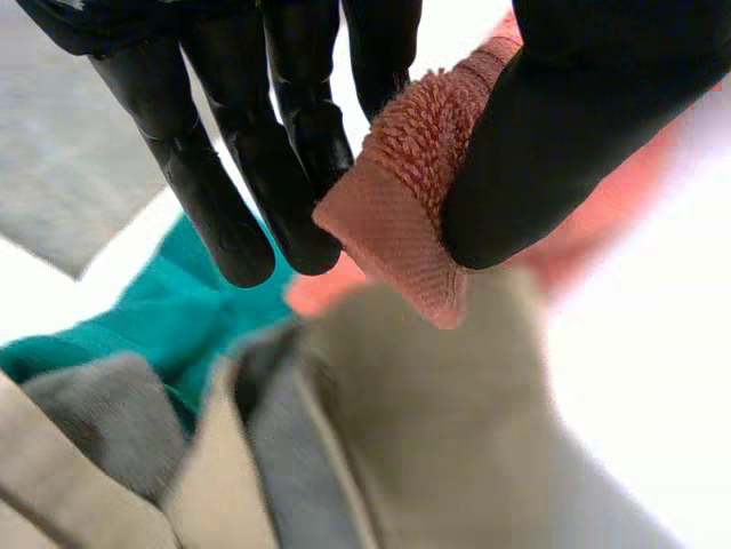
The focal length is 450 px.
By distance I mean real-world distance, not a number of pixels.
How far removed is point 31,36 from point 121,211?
24.0 centimetres

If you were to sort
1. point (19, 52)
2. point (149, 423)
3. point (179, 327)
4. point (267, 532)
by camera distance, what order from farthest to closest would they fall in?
point (19, 52)
point (179, 327)
point (149, 423)
point (267, 532)

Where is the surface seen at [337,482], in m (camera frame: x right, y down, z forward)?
(-0.009, 0.064, 0.141)

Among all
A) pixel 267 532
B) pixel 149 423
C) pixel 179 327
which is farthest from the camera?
pixel 179 327

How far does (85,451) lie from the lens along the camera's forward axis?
0.679ft

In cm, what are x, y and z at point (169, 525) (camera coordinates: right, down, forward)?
(-7.7, 9.6, 17.3)

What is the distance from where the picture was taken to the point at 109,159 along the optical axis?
2.104 feet

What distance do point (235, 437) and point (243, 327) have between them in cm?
21.7

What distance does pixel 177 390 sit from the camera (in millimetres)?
331

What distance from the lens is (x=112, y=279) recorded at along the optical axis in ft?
2.004

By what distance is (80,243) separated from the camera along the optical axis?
26.67 inches

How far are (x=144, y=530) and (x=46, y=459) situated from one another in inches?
2.00

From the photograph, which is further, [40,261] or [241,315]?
[40,261]

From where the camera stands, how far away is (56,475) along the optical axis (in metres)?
0.183

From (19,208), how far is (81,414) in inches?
21.63

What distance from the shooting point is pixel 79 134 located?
610 millimetres

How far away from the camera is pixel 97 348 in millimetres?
302

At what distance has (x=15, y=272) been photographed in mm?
580

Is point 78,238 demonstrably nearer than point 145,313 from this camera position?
No

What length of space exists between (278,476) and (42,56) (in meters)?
0.650

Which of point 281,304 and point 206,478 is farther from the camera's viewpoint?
point 281,304

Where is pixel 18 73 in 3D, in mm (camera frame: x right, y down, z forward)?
(-431, -254, 552)

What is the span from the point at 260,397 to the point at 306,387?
2.3 cm
